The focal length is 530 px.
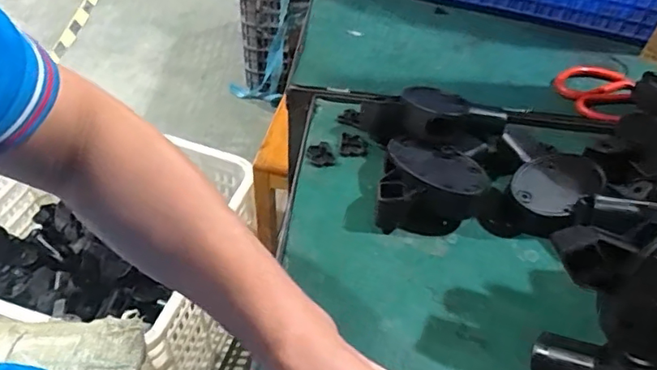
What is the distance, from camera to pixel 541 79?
2.038ft

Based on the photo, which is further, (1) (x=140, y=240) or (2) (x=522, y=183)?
(2) (x=522, y=183)

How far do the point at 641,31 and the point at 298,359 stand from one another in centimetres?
61.1

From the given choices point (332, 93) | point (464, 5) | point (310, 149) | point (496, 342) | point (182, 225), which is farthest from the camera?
point (464, 5)

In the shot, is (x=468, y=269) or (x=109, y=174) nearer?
(x=109, y=174)

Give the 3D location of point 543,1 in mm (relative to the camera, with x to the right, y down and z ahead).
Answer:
(272, -233, 673)

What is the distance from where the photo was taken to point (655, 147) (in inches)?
18.46

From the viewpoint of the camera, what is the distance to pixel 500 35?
0.688 m

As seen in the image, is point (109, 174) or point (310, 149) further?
point (310, 149)

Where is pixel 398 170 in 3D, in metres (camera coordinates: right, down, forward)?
(0.062, -0.013, 0.468)

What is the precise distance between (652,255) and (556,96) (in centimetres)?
32.9

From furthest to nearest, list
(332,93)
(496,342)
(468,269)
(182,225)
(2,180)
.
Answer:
(2,180) → (332,93) → (468,269) → (496,342) → (182,225)

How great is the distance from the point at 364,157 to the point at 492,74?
0.219m

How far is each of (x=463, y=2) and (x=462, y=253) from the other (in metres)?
0.414

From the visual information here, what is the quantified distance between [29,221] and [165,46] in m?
0.816

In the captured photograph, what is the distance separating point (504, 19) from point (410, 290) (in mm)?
448

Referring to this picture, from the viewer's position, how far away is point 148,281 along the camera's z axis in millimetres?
1106

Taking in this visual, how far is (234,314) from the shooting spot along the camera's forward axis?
0.279 meters

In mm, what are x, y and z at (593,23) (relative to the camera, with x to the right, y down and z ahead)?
(331, -202, 662)

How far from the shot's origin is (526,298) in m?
0.428

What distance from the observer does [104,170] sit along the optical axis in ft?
0.999

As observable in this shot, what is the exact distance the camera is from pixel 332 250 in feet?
1.480

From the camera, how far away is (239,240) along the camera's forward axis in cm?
28.9
